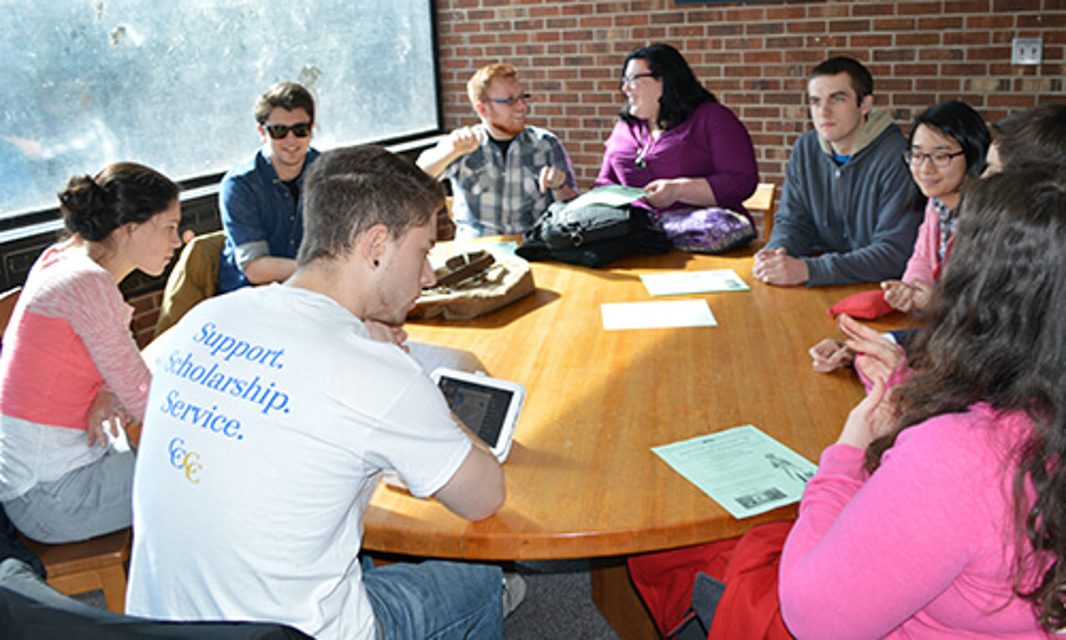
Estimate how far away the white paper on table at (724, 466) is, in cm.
152.2
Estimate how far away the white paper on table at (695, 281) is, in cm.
258.0
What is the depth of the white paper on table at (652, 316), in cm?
231.8
